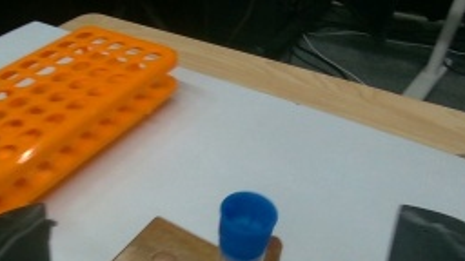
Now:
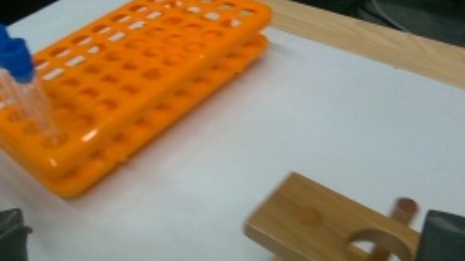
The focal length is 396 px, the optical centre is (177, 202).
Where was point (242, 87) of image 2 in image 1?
[153, 127]
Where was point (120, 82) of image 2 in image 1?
[23, 128]
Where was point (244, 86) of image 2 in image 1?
[155, 126]
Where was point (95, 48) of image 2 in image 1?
[2, 94]
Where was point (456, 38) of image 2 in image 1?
[381, 71]
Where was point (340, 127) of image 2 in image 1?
[244, 163]
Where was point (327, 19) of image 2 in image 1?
[241, 59]
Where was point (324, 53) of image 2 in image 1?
[232, 92]
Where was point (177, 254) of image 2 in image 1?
out of view
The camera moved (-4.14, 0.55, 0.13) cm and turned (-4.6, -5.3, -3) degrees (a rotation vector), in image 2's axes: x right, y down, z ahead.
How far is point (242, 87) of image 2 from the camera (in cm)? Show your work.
In image 1: (153, 127)
Lens distortion: small
Corrected for the turn = (153, 127) rotated by (4.6, 5.3, 3) degrees = (194, 93)
Shift in x = 194 - 242 = -48 px
Pixels from centre = 194 - 177 = 17 px
Depth = (focal length · move right - pixels from centre · move ahead) / shift = (396 · (-4.14) - 17 · 0.13) / (-48) = (-1639.44 - 2.21) / (-48) = -1641.65 / (-48) = 34.2 cm
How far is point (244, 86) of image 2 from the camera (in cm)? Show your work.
In image 1: (155, 126)
Lens distortion: small
Corrected for the turn = (155, 126) rotated by (4.6, 5.3, 3) degrees = (197, 92)
Shift in x = 197 - 244 = -47 px
Pixels from centre = 197 - 177 = 20 px
Depth = (focal length · move right - pixels from centre · move ahead) / shift = (396 · (-4.14) - 20 · 0.13) / (-47) = (-1639.44 - 2.6) / (-47) = -1642.04 / (-47) = 34.9 cm
